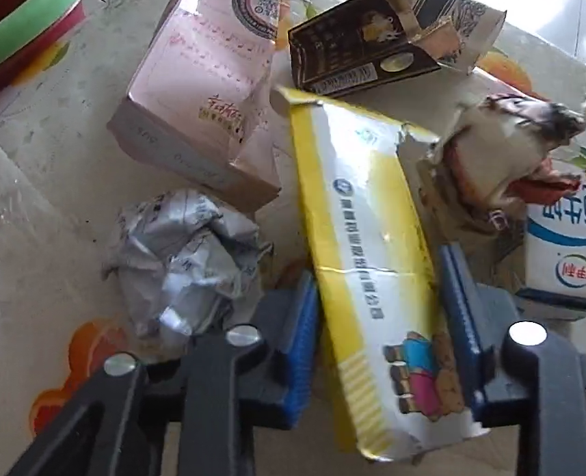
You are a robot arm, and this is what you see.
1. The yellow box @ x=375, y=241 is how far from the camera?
Roughly 113mm from the viewpoint.
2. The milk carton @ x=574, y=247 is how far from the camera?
Roughly 154mm from the viewpoint.
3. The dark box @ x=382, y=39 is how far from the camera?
Roughly 199mm from the viewpoint.
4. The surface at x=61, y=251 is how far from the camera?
Roughly 180mm from the viewpoint.
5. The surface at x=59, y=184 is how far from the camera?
Roughly 192mm from the viewpoint.
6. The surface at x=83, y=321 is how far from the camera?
Roughly 170mm from the viewpoint.
